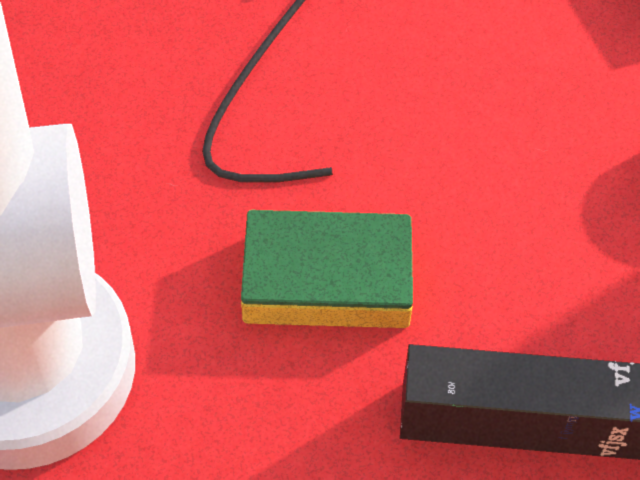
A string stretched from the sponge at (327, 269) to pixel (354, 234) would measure 1.3 inches.
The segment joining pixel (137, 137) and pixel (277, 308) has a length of 7.2 inches.
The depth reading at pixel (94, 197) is 33.3 inches.
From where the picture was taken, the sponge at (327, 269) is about 30.7 inches away.
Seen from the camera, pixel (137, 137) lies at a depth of 34.5 inches.
